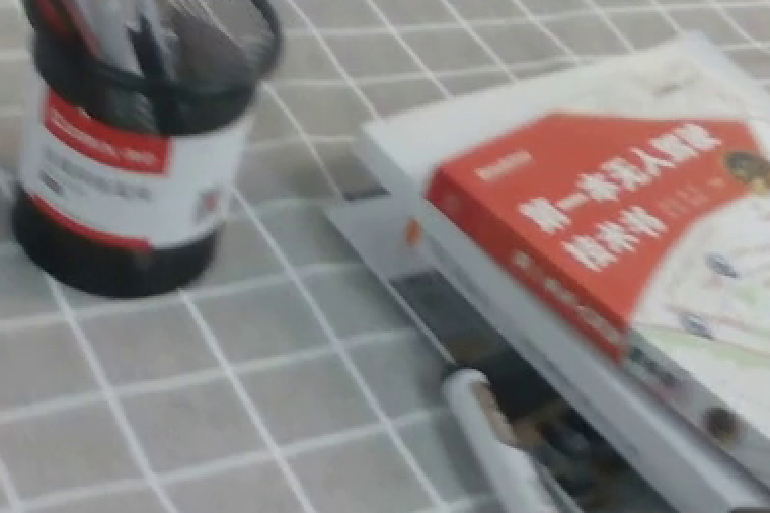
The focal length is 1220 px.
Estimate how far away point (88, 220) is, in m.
0.446
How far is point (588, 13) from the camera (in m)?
0.704
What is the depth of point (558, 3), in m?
0.703
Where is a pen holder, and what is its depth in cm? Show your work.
Pixel: (130, 157)
Edges: (30, 84), (242, 153)
Apparent size = √((242 − 30)² + (153 − 84)²) = 223 px
True size ≈ 7.9 cm
Distance from the camera = focal length × true size ÷ apparent size = 1220 × 7.9 ÷ 223 = 43.2 cm
